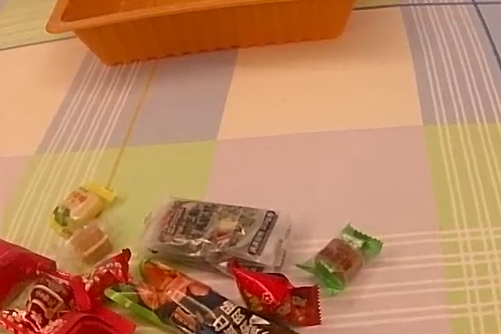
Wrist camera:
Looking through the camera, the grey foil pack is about 32 cm away.
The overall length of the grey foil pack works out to 8 cm.
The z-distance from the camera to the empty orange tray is 44 cm.
